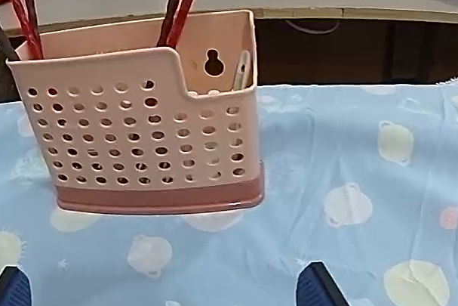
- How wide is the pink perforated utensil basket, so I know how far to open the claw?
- 177 millimeters
